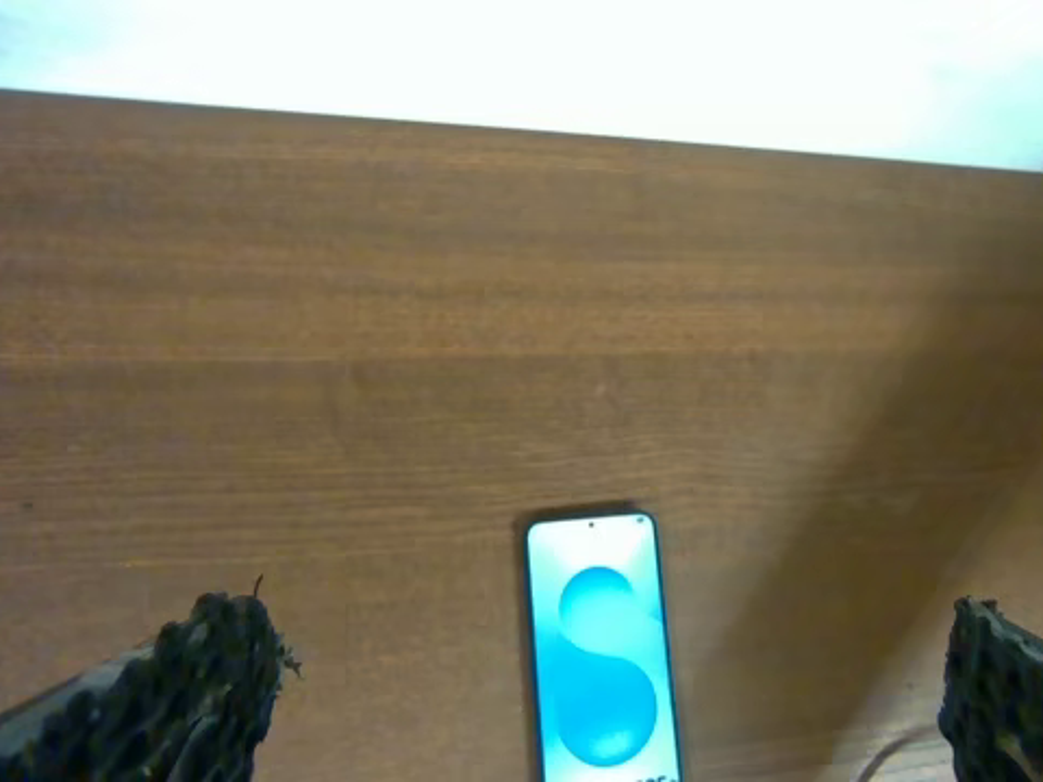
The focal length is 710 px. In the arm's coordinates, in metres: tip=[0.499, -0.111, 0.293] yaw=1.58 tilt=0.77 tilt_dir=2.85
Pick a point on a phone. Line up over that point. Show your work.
Phone: at (602, 661)
Going straight down, the gripper lands at: (462, 601)
Gap right in the picture ~ 0.076 m
Gap up in the picture ~ -0.031 m
Picture right, in the arm's axes = (cos(yaw), sin(yaw)) = (cos(1.58), sin(1.58)) = (-0.009, 1.000)
Picture up, in the arm's axes = (-sin(yaw), cos(yaw)) = (-1.000, -0.009)
Move = gap right * picture right + gap up * picture up = 0.076 * (-0.009, 1.000) + (-0.031) * (-1.000, -0.009) = (0.030, 0.076) m
New position = tip + move = (0.499, -0.111) + (0.030, 0.076) = (0.529, -0.035) m
Distance to move = sqrt(0.030**2 + 0.076**2) = 0.082 m
Lined up before the move (within 0.02 m)? 0.082 >= 0.02, so no
